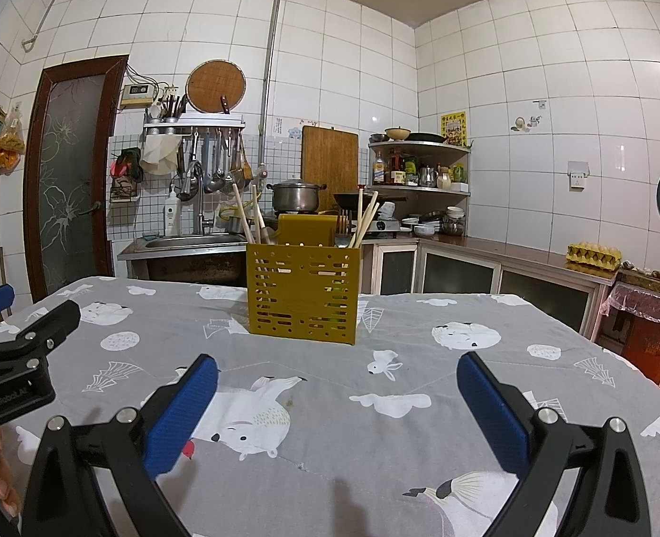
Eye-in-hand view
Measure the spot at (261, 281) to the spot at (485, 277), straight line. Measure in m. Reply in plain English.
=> Best guess: 1.23 m.
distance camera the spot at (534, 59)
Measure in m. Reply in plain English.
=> Depth: 1.19 m.
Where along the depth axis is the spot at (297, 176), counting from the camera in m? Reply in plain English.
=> Roughly 1.82 m from the viewpoint.
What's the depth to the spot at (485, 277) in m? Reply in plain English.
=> 1.28 m.
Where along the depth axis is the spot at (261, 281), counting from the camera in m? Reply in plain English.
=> Its depth is about 0.39 m.
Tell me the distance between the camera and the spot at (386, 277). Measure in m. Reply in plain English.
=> Roughly 1.59 m from the viewpoint.
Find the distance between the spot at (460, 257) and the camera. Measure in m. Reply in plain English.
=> It's 1.40 m away.
